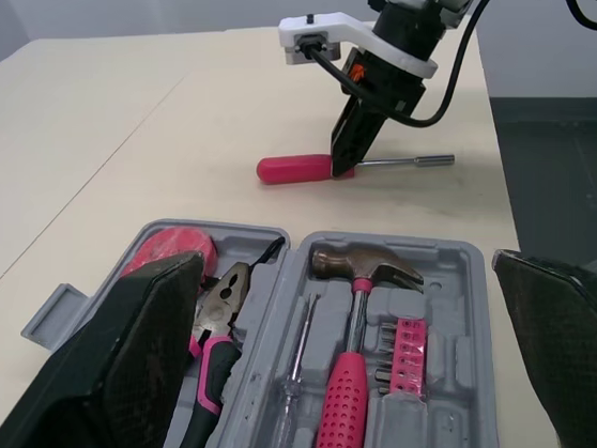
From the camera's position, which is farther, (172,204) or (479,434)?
(172,204)

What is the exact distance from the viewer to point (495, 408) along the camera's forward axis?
195 millimetres

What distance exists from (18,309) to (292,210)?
0.689ft

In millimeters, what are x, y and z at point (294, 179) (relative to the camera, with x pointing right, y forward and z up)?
(-2, 366, 38)

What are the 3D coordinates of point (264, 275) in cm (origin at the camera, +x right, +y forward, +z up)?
(-2.1, 27.7, -3.4)

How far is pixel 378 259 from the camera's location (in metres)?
0.27

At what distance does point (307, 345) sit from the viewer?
0.776ft

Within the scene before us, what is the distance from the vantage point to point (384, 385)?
0.22 meters

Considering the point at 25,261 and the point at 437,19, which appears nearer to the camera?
the point at 437,19

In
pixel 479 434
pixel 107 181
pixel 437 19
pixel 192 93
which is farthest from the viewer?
pixel 192 93

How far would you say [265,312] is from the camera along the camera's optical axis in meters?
0.26

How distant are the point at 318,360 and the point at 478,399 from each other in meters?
0.08

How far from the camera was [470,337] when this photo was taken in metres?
0.23

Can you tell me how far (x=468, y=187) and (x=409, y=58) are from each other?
116mm

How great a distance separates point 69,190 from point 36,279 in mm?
115

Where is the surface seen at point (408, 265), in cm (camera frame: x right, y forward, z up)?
(7.0, 26.2, -2.7)

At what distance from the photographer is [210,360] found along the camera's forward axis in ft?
0.77

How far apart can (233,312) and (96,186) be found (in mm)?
231

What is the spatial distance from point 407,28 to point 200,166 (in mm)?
225

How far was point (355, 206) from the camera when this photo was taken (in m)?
0.34

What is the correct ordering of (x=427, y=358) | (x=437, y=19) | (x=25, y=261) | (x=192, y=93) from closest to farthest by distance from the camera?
1. (x=427, y=358)
2. (x=437, y=19)
3. (x=25, y=261)
4. (x=192, y=93)

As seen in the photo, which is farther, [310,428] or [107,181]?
[107,181]

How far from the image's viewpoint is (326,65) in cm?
28.8
